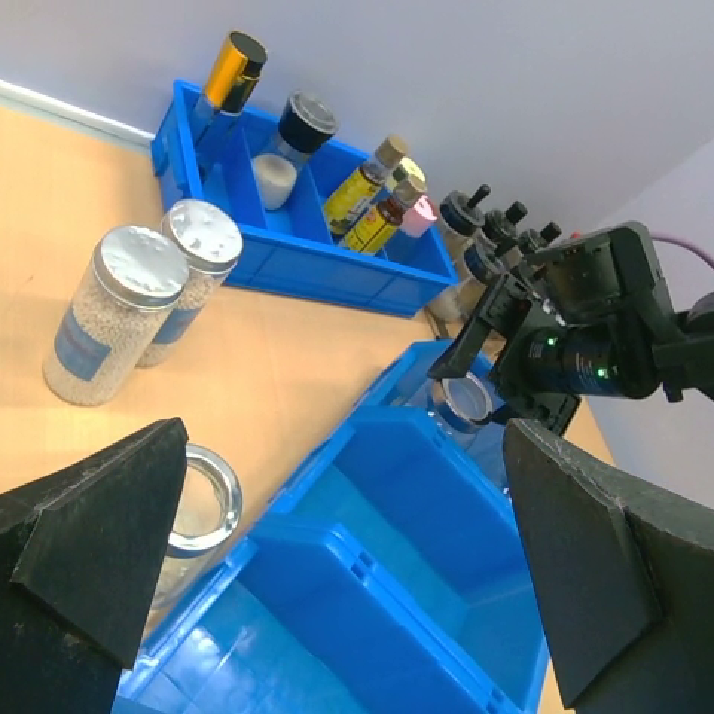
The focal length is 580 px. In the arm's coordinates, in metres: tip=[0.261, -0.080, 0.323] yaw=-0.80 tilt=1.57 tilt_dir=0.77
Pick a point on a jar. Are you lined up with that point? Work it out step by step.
Jar: at (127, 296)
Going straight down, the gripper lands at: (55, 663)
Error right in the image ~ -0.044 m (as if seen from straight overhead; perspective puts the point's pixel right of the landing spot)
Error up in the image ~ 0.175 m
Image right, in the arm's axes = (cos(yaw), sin(yaw)) = (cos(-0.80), sin(-0.80)) = (0.697, -0.717)
Image up, in the arm's axes = (-sin(yaw), cos(yaw)) = (0.717, 0.697)
Move = error right * image right + error up * image up = -0.044 * (0.697, -0.717) + 0.175 * (0.717, 0.697) = (0.095, 0.154) m
Target = tip + move = (0.261, -0.080) + (0.095, 0.154) = (0.356, 0.074) m
Distance to move = sqrt(0.095**2 + 0.154**2) = 0.181 m
Lined up (within 0.02 m)? 0.181 >= 0.02, so no
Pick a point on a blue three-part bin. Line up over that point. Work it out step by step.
Blue three-part bin: at (378, 594)
Going straight down, the gripper lands at: (55, 663)
Error right in the image ~ 0.165 m
Error up in the image ~ 0.043 m
Image right, in the arm's axes = (cos(yaw), sin(yaw)) = (cos(-0.80), sin(-0.80)) = (0.697, -0.717)
Image up, in the arm's axes = (-sin(yaw), cos(yaw)) = (0.717, 0.697)
Move = error right * image right + error up * image up = 0.165 * (0.697, -0.717) + 0.043 * (0.717, 0.697) = (0.146, -0.088) m
Target = tip + move = (0.261, -0.080) + (0.146, -0.088) = (0.407, -0.168) m
Distance to move = sqrt(0.146**2 + (-0.088)**2) = 0.170 m
Lined up before the move (within 0.02 m)? 0.170 >= 0.02, so no
